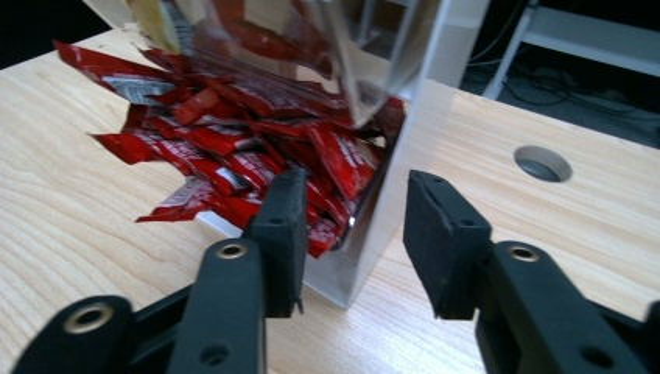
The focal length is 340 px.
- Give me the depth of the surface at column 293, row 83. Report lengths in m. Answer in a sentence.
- The estimated depth of the surface at column 293, row 83 from the camera is 0.115 meters.
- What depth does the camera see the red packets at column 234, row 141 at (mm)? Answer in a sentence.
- The camera sees the red packets at column 234, row 141 at a depth of 144 millimeters.
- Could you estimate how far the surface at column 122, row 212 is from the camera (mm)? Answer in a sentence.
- Relative to the camera, the surface at column 122, row 212 sits at a depth of 246 millimeters.
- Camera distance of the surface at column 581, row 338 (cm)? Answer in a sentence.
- The depth of the surface at column 581, row 338 is 4.9 centimeters.
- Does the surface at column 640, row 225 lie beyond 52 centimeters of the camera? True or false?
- False
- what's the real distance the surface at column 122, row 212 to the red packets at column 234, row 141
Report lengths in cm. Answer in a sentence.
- The straight-line distance between the surface at column 122, row 212 and the red packets at column 234, row 141 is 15.5 centimeters.
